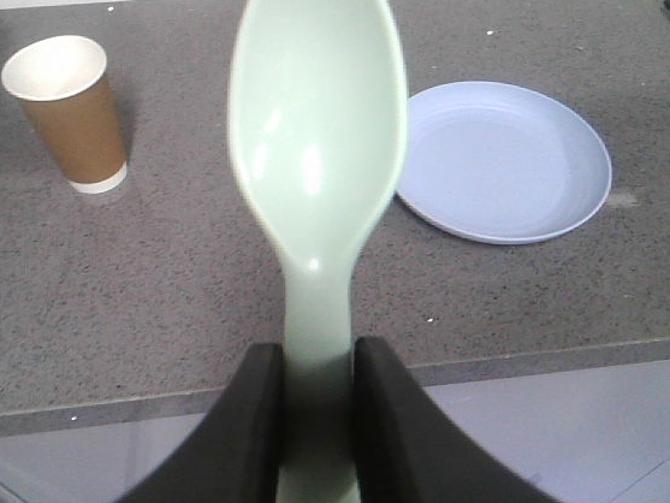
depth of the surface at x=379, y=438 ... 3.5 inches.
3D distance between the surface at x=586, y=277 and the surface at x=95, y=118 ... 17.5 inches.
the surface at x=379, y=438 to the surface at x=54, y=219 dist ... 19.8 inches.
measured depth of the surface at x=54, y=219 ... 20.4 inches.
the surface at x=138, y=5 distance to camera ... 31.3 inches.
